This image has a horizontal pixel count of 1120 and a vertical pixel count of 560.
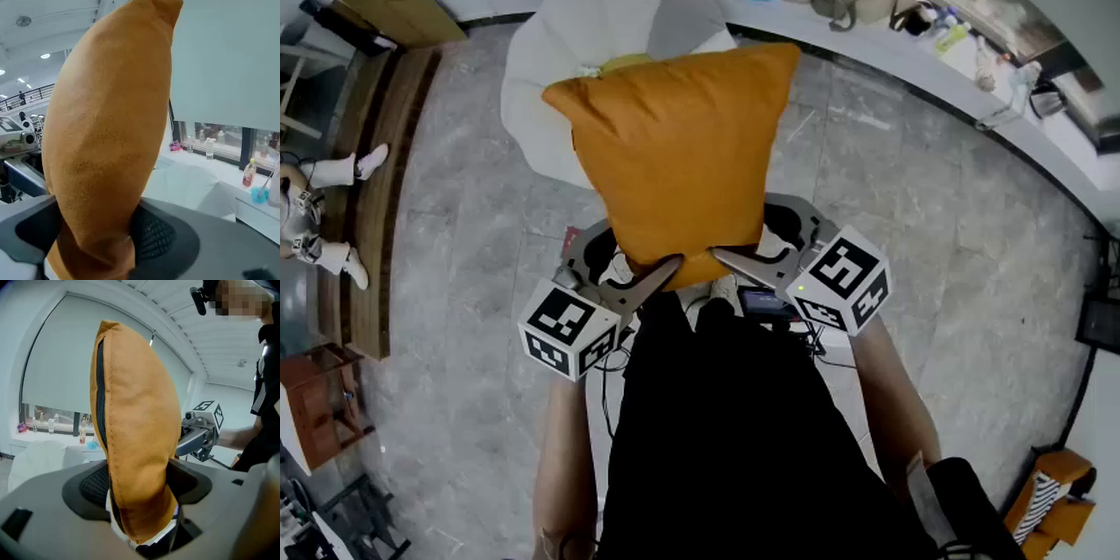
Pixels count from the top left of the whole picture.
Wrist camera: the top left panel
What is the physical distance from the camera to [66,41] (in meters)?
1.767

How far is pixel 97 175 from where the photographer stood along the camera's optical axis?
58mm

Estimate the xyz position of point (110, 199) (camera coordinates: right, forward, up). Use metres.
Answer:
(-0.015, 0.063, -0.035)

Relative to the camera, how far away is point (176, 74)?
1.390 meters

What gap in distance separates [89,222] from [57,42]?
10.063 feet

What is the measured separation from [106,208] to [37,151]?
0.649 ft

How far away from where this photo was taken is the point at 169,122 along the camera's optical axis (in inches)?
69.25

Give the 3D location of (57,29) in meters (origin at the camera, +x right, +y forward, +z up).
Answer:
(-1.381, 1.418, 2.180)

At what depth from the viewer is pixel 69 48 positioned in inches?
73.95

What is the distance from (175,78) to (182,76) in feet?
0.398

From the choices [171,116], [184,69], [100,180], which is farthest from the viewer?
[171,116]

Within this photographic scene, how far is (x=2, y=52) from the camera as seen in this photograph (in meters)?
0.890

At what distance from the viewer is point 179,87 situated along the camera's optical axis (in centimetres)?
143.3

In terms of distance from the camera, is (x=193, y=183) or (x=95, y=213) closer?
(x=95, y=213)

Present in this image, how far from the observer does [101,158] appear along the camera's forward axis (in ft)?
0.191

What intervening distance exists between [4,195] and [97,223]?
22.0 cm

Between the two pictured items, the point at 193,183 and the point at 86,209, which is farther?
the point at 193,183
